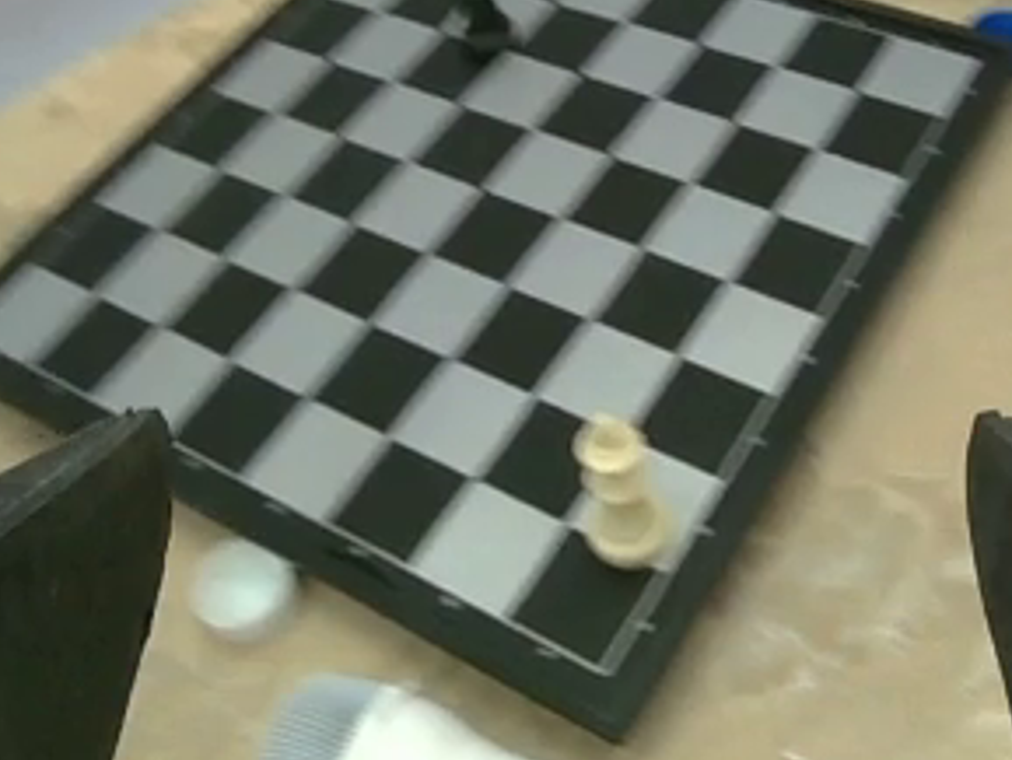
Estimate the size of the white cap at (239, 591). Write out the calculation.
Physical span: about 2.9 cm
Edge pixels: (215, 633), (265, 549)
Span in the image = sqrt((265 - 215)^2 + (633 - 549)^2) = 98 px
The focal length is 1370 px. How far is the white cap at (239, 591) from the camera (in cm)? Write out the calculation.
Depth = focal length * physical span / span in the image = 1370 * 2.9 / 98 = 40.5 cm
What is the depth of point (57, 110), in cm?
62.1
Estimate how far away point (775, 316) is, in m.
0.466
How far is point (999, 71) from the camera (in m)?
0.535
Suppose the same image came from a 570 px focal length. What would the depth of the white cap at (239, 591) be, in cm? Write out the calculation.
Depth = focal length * physical span / span in the image = 570 * 2.9 / 98 = 16.9 cm
